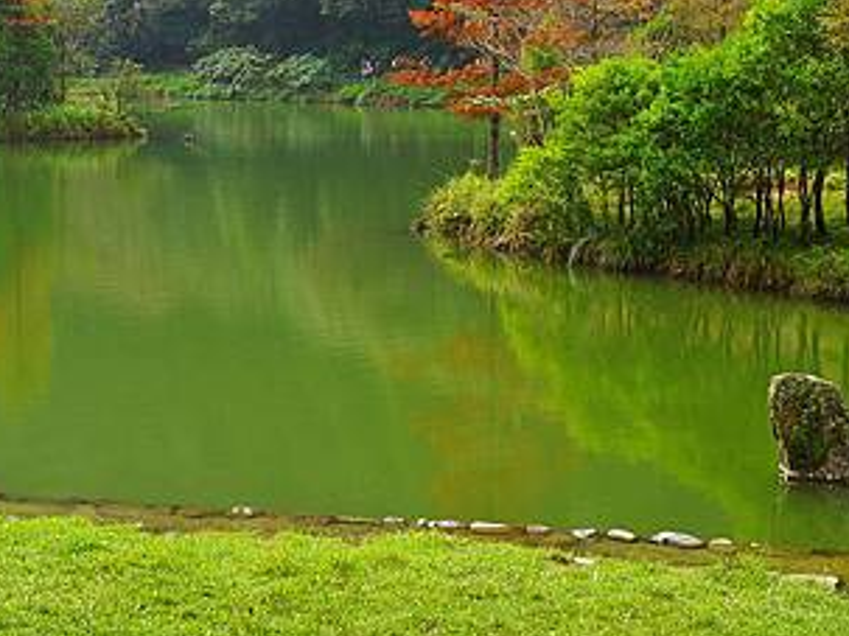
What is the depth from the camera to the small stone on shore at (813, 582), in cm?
828.5
